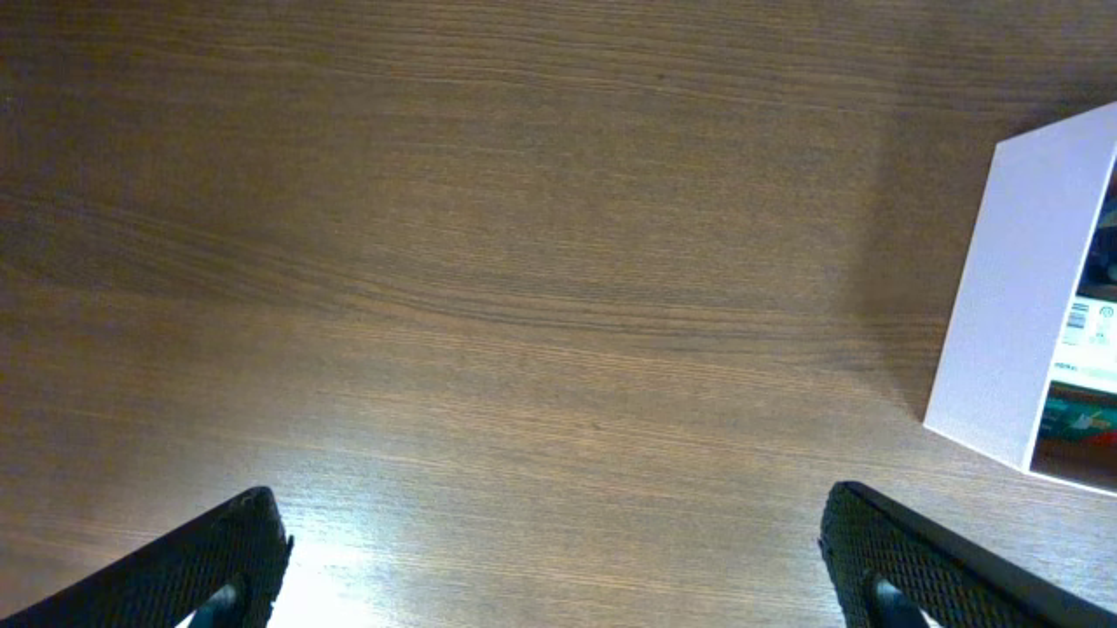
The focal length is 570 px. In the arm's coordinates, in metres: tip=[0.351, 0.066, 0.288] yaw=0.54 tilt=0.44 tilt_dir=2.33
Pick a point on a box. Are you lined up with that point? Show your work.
Box: at (1025, 377)
Going straight down, the gripper lands at: (603, 352)
Error right in the image ≈ 0.223 m
Error up in the image ≈ -0.002 m
Image right, in the arm's axes = (cos(yaw), sin(yaw)) = (cos(0.54), sin(0.54)) = (0.858, 0.514)
Image up, in the arm's axes = (-sin(yaw), cos(yaw)) = (-0.514, 0.858)
Move = error right · image right + error up · image up = 0.223 · (0.858, 0.514) + (-0.002) · (-0.514, 0.858) = (0.192, 0.113) m
Goal = tip + move = (0.351, 0.066) + (0.192, 0.113) = (0.543, 0.179) m
Length of the move = √(0.192² + 0.113²) = 0.223 m
Lined up (within 0.02 m)? 0.223 ≥ 0.02, so no
